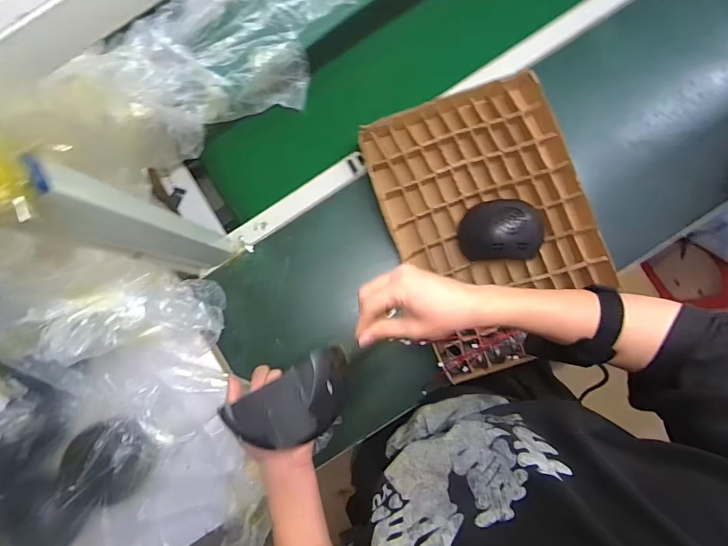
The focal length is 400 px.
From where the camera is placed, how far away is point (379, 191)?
719mm

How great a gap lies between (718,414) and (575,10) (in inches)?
30.09

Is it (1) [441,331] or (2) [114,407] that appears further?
(2) [114,407]

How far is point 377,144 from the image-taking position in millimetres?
695

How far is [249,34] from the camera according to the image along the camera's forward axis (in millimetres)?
787

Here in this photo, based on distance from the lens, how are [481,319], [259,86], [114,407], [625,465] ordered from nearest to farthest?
[625,465] < [481,319] < [114,407] < [259,86]

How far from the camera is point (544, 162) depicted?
66.8cm

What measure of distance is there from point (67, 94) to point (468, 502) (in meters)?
0.772

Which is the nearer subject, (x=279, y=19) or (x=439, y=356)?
(x=439, y=356)

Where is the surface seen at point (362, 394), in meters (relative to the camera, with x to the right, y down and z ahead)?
(-0.002, 0.208, 0.691)

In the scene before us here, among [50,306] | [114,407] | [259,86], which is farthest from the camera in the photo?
[259,86]

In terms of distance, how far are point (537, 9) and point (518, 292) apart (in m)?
0.660

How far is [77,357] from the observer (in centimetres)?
57.6

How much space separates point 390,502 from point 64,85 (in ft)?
2.419

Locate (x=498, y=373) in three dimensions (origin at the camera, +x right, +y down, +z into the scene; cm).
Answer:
(21.1, 15.8, 63.1)

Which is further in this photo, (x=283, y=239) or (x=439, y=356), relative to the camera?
(x=283, y=239)

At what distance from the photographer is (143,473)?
646 mm

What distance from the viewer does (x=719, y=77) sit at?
28.19 inches

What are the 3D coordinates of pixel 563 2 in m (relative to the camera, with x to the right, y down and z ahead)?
(0.376, -0.508, 0.758)

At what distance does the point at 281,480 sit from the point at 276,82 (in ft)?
2.242

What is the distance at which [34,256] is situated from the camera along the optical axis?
0.636 metres

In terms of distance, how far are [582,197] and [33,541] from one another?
1.027 m

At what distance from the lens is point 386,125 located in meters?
0.694
